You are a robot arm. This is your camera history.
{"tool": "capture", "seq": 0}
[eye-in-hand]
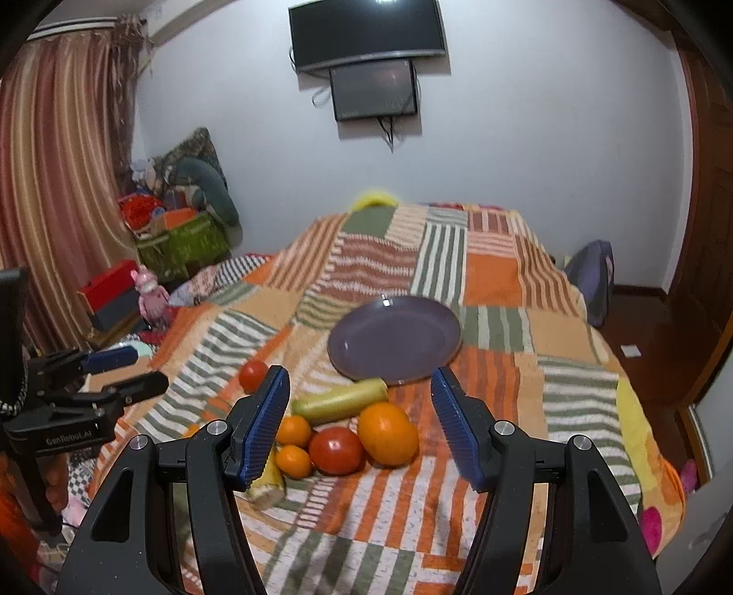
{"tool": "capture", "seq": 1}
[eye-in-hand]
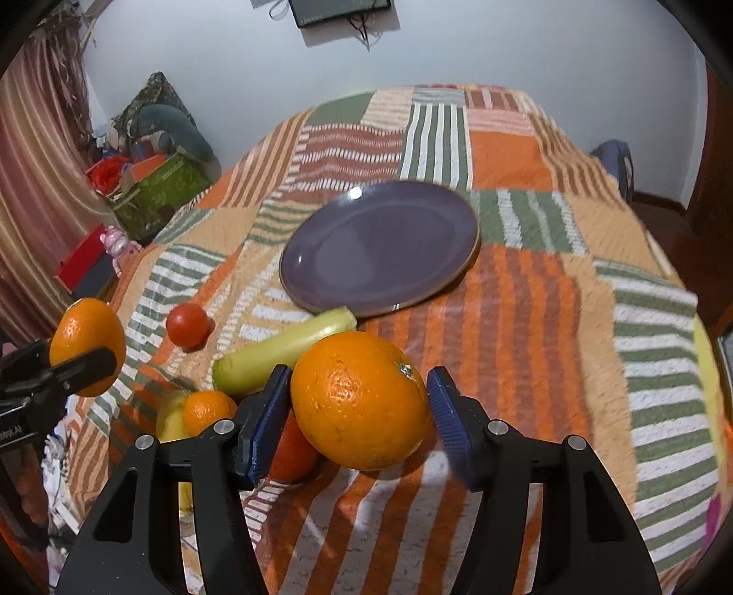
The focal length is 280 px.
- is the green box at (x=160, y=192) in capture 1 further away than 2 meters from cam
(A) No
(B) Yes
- (A)
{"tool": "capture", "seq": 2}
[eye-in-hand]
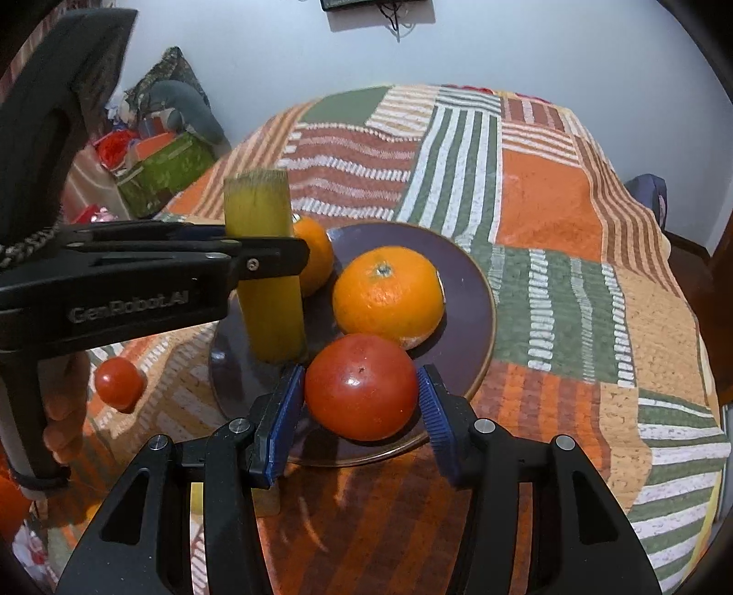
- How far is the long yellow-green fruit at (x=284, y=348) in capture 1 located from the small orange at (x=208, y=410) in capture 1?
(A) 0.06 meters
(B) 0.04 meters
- (A)
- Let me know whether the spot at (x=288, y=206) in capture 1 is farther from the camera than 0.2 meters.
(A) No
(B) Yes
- (B)
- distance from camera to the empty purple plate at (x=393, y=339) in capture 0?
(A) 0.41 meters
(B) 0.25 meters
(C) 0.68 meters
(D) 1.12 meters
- (A)
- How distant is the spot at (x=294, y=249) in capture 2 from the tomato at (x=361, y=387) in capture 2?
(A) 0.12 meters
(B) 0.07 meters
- (B)
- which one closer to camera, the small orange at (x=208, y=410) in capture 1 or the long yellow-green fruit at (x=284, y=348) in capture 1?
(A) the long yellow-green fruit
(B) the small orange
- (B)
